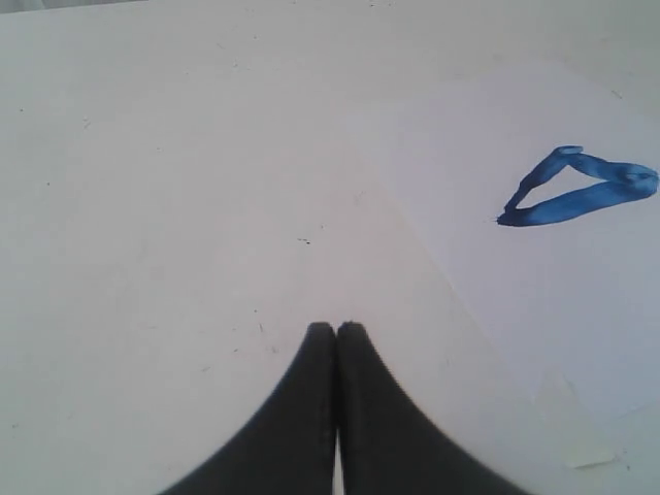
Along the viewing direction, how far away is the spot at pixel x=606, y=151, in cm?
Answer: 36.1 cm
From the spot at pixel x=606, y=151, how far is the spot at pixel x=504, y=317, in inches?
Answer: 6.8 in
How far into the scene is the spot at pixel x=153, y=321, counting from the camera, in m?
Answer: 0.276 m
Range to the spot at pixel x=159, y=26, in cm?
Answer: 57.4 cm
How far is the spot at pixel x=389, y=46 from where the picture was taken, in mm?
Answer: 509 mm
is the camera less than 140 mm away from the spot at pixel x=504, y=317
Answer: no
